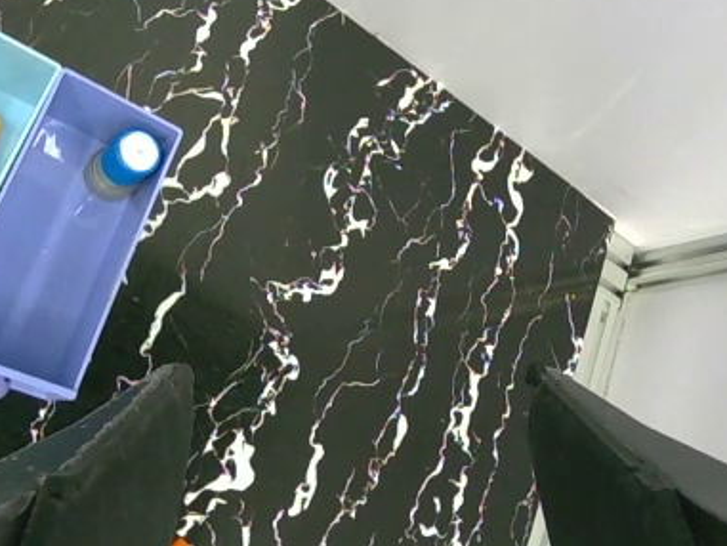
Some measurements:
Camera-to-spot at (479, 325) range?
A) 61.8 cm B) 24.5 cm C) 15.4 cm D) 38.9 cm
A
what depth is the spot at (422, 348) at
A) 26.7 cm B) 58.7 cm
B
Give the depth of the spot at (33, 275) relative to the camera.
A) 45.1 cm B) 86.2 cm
A
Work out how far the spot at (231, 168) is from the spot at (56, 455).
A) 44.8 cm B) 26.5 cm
A
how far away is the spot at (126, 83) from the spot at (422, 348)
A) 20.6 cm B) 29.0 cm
B
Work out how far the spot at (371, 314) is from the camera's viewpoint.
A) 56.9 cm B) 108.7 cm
A
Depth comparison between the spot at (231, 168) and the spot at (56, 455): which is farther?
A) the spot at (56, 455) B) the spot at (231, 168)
B
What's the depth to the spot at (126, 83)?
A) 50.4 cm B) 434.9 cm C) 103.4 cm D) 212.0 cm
A
